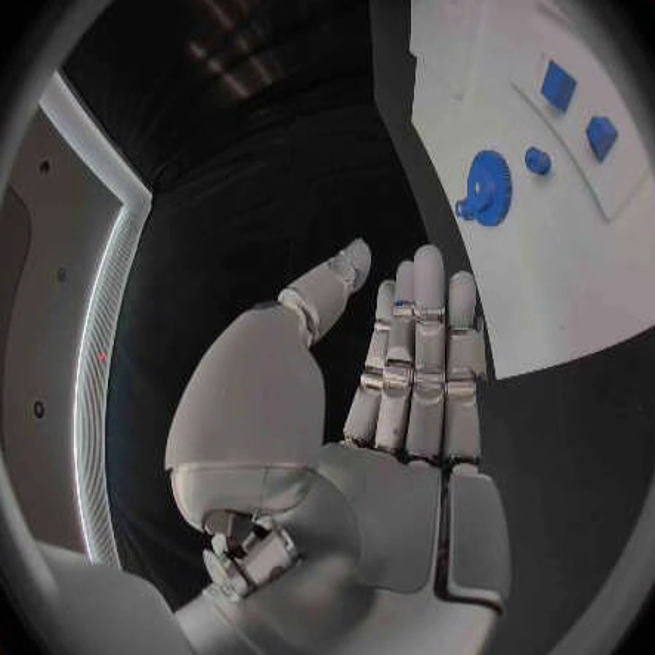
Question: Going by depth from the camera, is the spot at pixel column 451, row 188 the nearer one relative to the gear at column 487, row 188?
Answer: no

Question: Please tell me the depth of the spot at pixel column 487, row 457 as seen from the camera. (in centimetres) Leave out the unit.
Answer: 20.0

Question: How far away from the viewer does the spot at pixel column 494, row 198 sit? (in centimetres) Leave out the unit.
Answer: 12.8

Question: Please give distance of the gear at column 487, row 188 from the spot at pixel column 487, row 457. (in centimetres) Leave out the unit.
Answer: 26.7

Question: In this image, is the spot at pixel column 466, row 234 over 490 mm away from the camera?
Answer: no

